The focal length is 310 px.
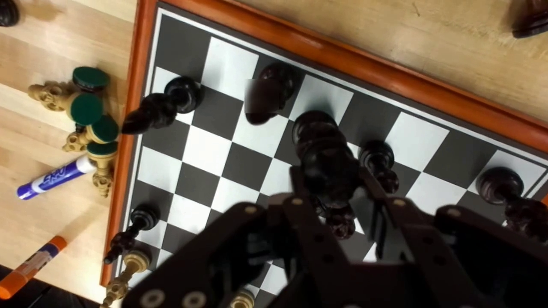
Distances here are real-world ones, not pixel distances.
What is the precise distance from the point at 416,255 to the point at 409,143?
0.588ft

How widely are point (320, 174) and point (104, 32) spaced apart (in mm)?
237

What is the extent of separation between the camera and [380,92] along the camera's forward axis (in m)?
0.240

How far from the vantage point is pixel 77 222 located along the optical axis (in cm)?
37.9

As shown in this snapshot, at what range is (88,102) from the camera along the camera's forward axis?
27.6cm

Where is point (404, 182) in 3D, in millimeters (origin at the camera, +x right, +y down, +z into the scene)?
(110, 24, 267)

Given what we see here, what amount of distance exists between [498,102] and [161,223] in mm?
328

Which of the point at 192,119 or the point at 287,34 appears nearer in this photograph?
the point at 287,34

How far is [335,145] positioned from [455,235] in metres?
0.072

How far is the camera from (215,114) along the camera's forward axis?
0.270 meters

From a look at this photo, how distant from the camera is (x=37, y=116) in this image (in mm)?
324

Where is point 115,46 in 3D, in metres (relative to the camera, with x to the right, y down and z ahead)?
(-0.140, -0.095, 0.277)

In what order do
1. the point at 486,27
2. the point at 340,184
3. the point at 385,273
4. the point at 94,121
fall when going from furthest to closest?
the point at 94,121 > the point at 486,27 > the point at 340,184 > the point at 385,273

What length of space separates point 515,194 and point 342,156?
0.534 ft

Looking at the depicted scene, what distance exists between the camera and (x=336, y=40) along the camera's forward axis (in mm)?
237

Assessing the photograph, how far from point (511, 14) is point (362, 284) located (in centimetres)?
24.1

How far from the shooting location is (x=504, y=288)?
10.2 cm

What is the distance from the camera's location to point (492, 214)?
26.6 cm

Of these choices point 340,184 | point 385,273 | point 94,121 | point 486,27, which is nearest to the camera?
point 385,273

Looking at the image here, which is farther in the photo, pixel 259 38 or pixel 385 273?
pixel 259 38

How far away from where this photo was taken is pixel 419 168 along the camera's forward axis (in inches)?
10.22

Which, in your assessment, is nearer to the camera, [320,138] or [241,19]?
[320,138]

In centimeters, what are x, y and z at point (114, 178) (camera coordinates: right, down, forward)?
(-16.8, 2.6, 32.9)
